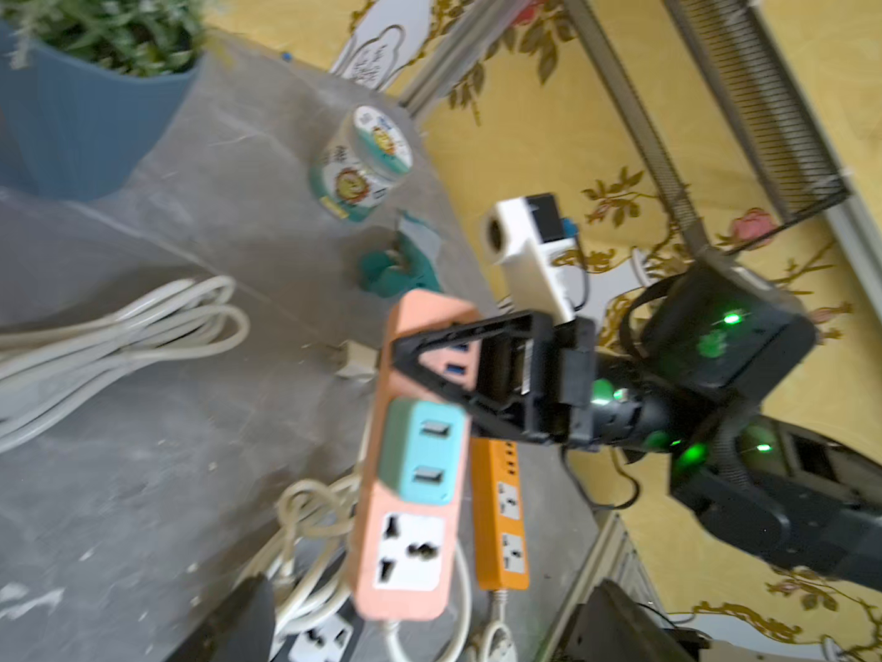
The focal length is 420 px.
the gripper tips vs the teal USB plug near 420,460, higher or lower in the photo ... lower
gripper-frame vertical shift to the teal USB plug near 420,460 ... down 1.3 in
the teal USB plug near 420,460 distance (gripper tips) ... 3.7 in
